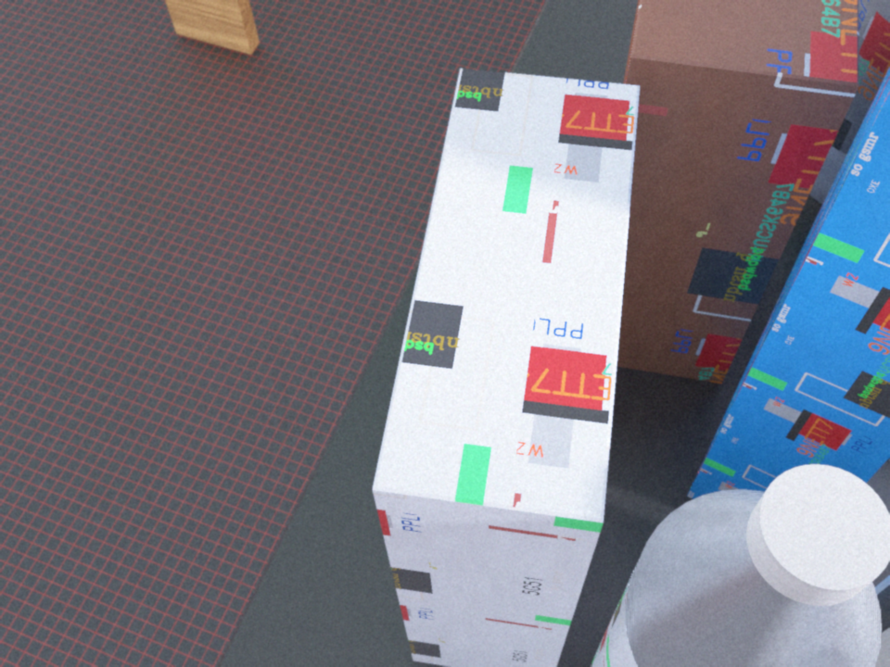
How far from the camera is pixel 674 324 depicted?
1.484ft

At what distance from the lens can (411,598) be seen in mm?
341

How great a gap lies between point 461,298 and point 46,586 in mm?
1158

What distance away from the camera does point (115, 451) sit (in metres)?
1.361

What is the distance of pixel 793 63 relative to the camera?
0.319m

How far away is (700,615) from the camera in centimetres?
26.2

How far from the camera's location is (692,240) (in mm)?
398

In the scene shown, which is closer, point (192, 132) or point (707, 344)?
point (707, 344)

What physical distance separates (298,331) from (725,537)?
122.7 cm

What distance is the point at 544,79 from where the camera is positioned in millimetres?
326

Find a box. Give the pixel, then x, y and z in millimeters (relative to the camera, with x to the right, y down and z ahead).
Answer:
(509,371), at (18, 10, 271)

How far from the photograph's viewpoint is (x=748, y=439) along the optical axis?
392mm

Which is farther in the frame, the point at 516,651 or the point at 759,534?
the point at 516,651

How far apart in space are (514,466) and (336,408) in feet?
3.753

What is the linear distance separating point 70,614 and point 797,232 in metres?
1.054

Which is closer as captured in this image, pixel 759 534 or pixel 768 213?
pixel 759 534

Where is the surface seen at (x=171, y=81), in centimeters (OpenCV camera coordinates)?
(-46.9, -43.4, 171.1)

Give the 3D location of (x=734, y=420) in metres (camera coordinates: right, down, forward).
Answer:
(0.112, 0.034, 0.386)
